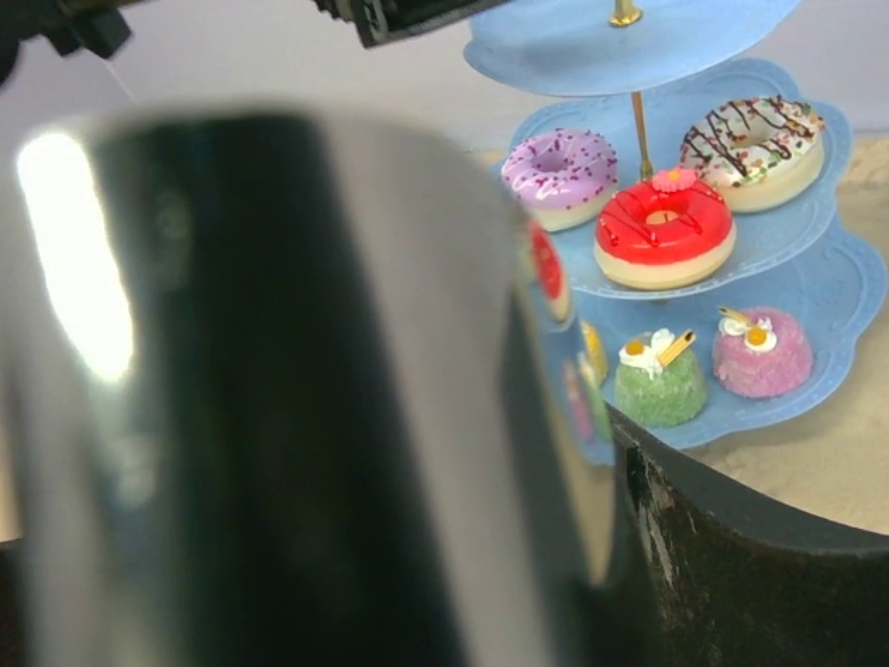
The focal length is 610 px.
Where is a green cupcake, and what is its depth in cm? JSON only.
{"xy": [662, 378], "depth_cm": 35.5}
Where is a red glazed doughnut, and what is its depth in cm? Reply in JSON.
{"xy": [664, 226], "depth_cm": 29.2}
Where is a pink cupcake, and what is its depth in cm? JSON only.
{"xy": [761, 354], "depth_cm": 34.4}
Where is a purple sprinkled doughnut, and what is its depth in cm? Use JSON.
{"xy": [560, 161], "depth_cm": 34.9}
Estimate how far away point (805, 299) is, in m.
0.394
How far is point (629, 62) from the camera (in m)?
0.261
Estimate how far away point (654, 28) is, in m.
0.272
